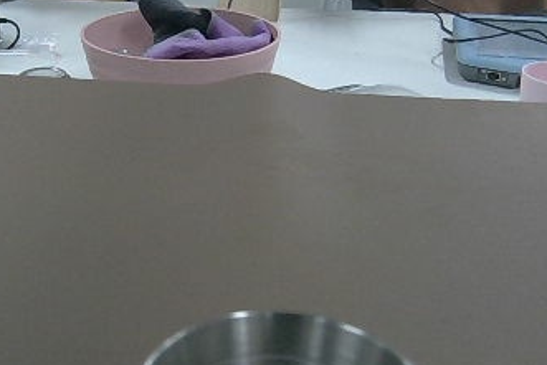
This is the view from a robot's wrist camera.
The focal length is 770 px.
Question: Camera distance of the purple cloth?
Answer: I'd say 738 millimetres.

